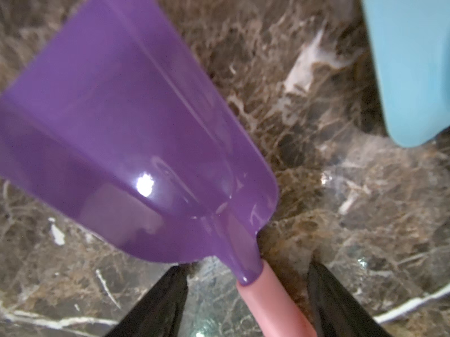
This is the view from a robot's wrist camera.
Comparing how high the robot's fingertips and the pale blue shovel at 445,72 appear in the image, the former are lower.
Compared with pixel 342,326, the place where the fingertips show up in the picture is higher.
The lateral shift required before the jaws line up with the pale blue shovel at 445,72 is 2.3 inches right.
